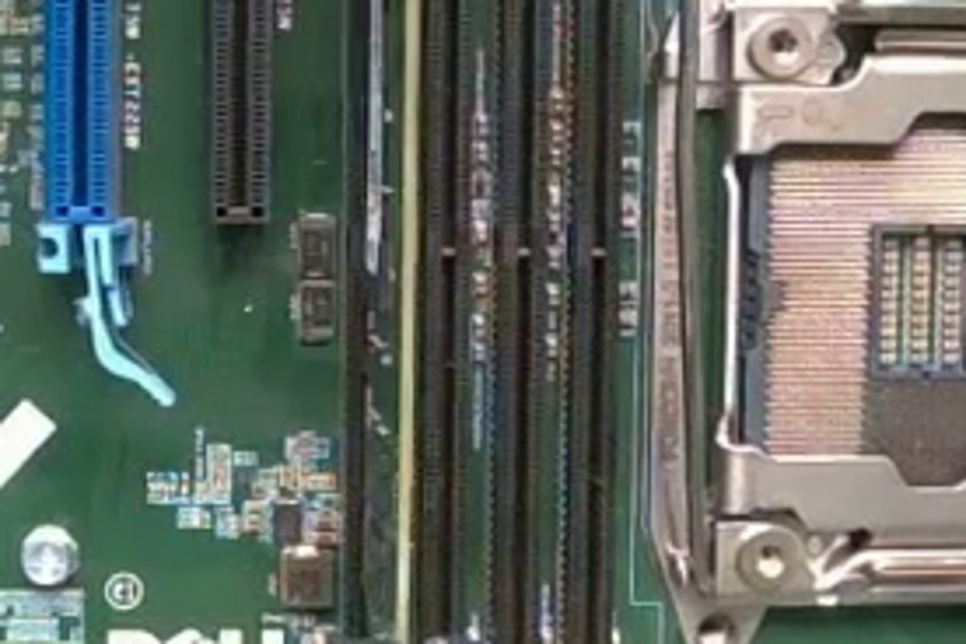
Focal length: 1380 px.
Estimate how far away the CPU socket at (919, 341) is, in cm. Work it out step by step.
Physical span ≈ 8.4 cm
Endpoints: (914, 2), (923, 604)
Apparent span = sqrt((923 - 914)^2 + (604 - 2)^2) = 602 px
Depth = focal length * physical span / apparent span = 1380 * 8.4 / 602 = 19.3 cm
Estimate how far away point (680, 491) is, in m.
0.192
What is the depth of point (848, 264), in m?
0.191
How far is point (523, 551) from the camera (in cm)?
19.0
